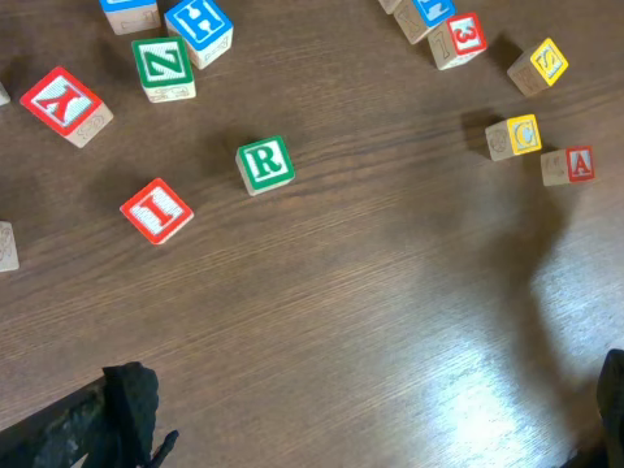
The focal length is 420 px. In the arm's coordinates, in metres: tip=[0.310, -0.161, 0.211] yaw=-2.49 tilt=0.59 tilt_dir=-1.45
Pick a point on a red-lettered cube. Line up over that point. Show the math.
Red-lettered cube: at (157, 212)
Going straight down, the gripper lands at: (264, 293)
Offset right in the image ≈ -0.069 m
Offset up in the image ≈ 0.054 m
Image right, in the arm's axes = (cos(yaw), sin(yaw)) = (cos(-2.49), sin(-2.49)) = (-0.795, -0.606)
Image up, in the arm's axes = (-sin(yaw), cos(yaw)) = (0.606, -0.795)
Move = offset right × image right + offset up × image up = -0.069 × (-0.795, -0.606) + 0.054 × (0.606, -0.795) = (0.088, -0.001) m
Target = tip + move = (0.310, -0.161) + (0.088, -0.001) = (0.398, -0.162) m
Length of the move = √(0.088² + (-0.001)²) = 0.088 m
Lined up before moving (within 0.02 m)? 0.088 ≥ 0.02, so no
